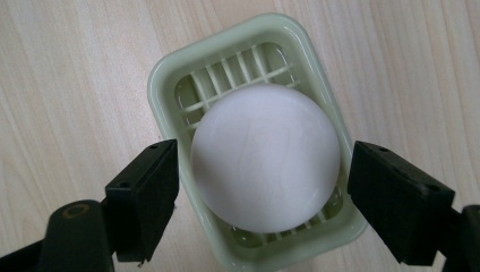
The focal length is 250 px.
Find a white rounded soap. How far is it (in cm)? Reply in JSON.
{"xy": [266, 159], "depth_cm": 10.0}
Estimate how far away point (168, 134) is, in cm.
11.8
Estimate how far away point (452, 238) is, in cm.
6.0
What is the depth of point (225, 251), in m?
0.126
